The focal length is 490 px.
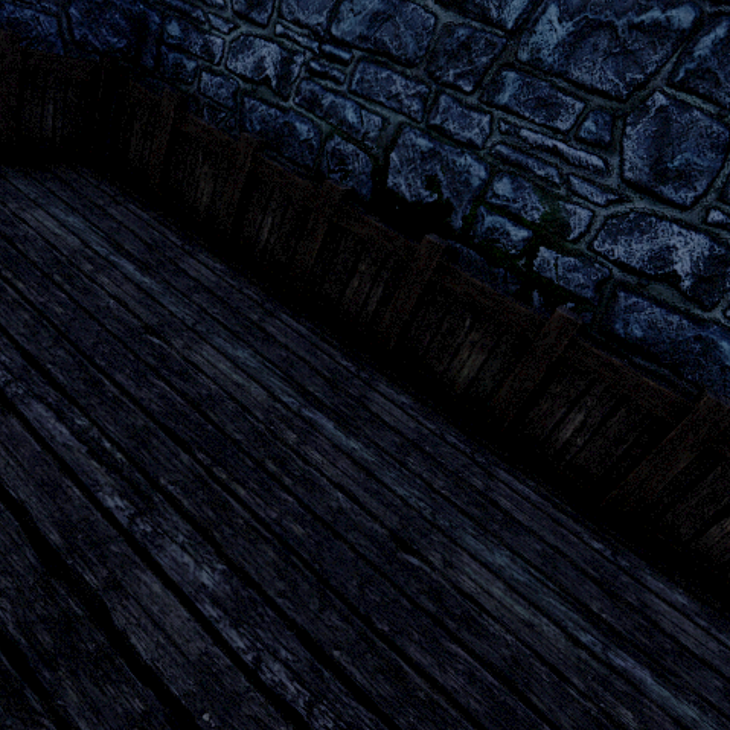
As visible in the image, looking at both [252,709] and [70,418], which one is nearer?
[252,709]

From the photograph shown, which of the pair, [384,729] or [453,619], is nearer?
[384,729]

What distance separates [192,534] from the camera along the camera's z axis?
215cm

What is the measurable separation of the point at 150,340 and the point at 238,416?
807 millimetres

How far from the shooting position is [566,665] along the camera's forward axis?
2.49 meters

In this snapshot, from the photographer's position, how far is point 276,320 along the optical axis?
151 inches

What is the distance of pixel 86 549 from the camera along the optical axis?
1909 millimetres

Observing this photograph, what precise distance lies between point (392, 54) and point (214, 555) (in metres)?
3.56

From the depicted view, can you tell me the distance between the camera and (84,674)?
162 centimetres

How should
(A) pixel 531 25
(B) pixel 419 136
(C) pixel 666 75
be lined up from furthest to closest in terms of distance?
(B) pixel 419 136 > (A) pixel 531 25 > (C) pixel 666 75

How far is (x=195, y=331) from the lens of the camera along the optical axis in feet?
10.9

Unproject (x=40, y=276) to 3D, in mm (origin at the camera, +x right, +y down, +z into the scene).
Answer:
(-2182, -596, 3053)

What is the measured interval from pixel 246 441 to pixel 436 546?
1.16 m

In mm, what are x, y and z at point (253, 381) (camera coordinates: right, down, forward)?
(-733, 98, 3134)

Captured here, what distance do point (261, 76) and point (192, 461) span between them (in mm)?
3458

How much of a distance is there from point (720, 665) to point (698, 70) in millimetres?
3268

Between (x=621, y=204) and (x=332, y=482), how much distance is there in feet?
8.26

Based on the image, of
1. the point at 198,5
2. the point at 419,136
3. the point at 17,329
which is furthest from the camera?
the point at 198,5

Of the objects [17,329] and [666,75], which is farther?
[666,75]

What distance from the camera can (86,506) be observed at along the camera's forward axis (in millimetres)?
2034

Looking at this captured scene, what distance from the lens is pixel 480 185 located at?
11.6 ft

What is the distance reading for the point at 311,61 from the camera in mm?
3817

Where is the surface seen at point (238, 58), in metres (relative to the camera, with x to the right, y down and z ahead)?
(-1.16, -2.79, 4.11)
